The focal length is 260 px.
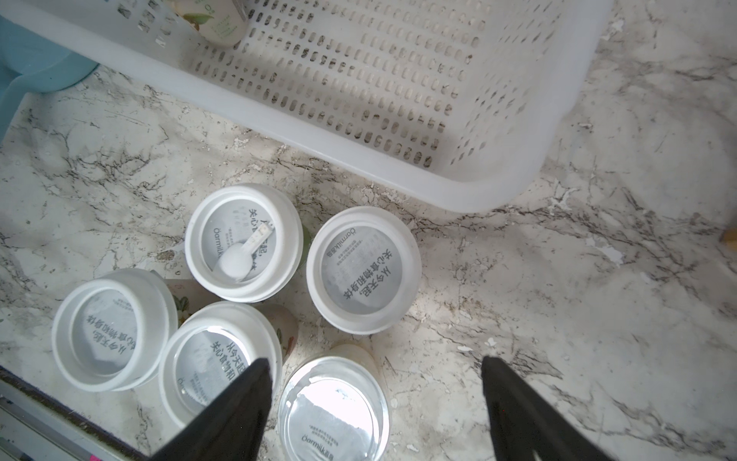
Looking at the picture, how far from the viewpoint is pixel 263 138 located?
242mm

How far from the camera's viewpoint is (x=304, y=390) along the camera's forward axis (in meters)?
0.160

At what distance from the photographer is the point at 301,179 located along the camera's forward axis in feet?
0.777

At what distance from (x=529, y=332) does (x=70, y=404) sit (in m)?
0.411

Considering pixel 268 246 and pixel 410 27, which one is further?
pixel 410 27

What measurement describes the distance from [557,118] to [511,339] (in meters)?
0.163

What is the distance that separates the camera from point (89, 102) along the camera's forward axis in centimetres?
26.0

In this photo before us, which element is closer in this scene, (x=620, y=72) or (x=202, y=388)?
(x=202, y=388)

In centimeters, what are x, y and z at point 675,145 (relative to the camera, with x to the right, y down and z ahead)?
(25.6, -6.5, 21.6)

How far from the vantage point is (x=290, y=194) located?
23.6 cm

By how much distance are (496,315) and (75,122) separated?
1.431 feet

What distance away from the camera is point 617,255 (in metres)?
0.212

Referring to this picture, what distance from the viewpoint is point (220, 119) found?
24.8 centimetres

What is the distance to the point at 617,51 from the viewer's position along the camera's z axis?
0.744 feet

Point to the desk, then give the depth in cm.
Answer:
(559, 298), 21.2 cm

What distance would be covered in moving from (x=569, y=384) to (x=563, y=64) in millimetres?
216

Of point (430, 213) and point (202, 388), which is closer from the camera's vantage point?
point (202, 388)

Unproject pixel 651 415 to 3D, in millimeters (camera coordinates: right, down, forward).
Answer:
(217, 135, 199)
